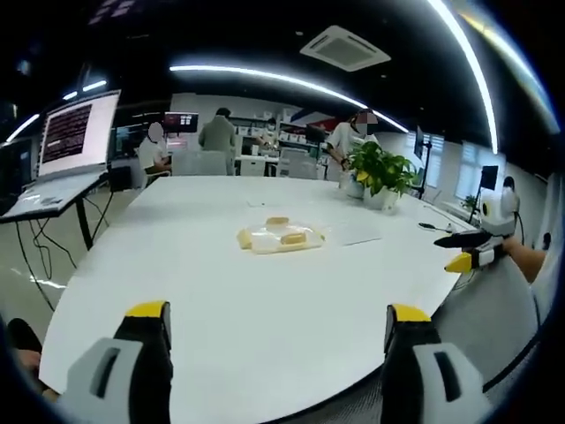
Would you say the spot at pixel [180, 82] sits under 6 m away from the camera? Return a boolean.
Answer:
True
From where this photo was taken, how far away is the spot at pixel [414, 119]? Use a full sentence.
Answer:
The distance from the camera to the spot at pixel [414, 119] comes out to 3.65 m.
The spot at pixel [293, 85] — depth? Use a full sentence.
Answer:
The distance from the camera to the spot at pixel [293, 85] comes out to 4.02 m.
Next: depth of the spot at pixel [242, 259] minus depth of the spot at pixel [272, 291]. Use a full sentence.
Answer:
From the camera, the spot at pixel [242, 259] is more distant than the spot at pixel [272, 291] by 0.07 m.
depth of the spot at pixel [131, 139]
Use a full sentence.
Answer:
From the lens, the spot at pixel [131, 139] is about 3.56 m away.
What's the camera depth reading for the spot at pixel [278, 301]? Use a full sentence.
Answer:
Relative to the camera, the spot at pixel [278, 301] sits at a depth of 0.26 m.
